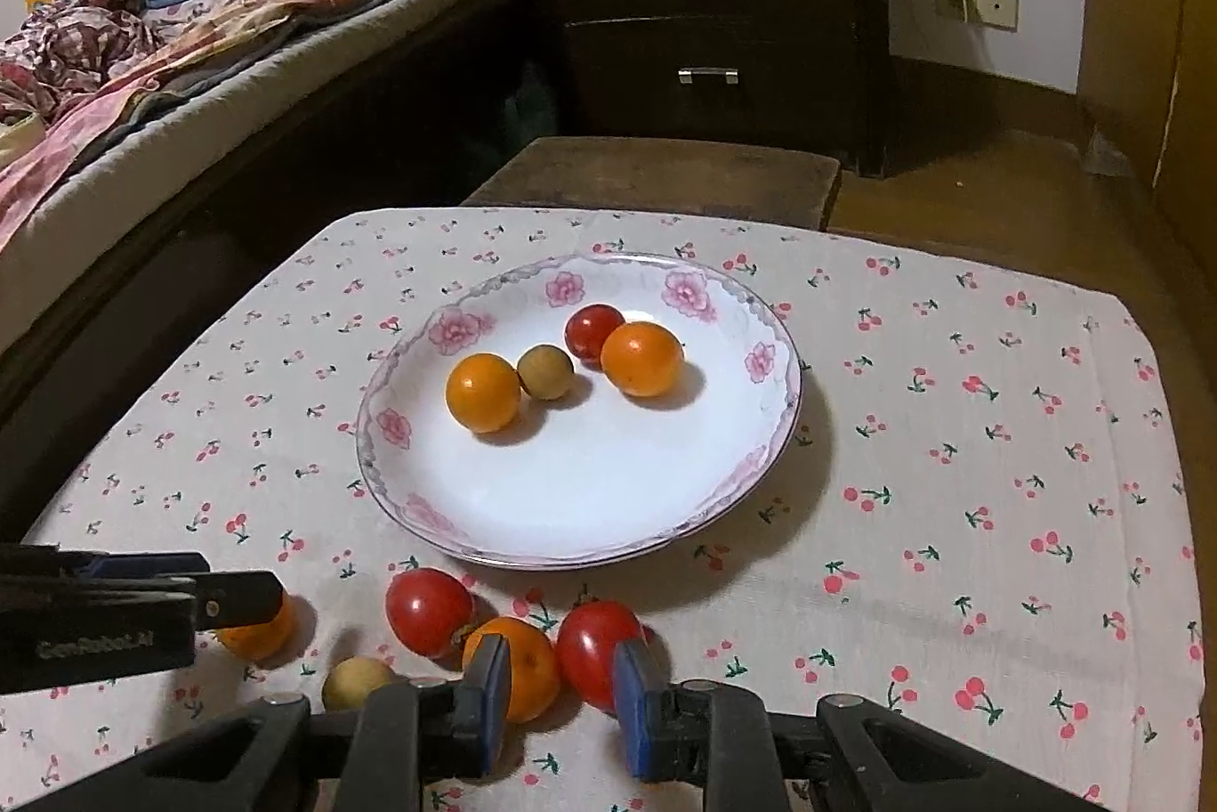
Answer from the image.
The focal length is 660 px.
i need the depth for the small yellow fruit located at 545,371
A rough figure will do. 29 centimeters
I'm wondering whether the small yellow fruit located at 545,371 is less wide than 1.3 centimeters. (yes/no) no
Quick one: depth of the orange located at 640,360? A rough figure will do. 28 centimeters
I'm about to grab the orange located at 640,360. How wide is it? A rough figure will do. 4 centimeters
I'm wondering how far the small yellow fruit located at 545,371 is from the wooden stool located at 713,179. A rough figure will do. 28 centimeters
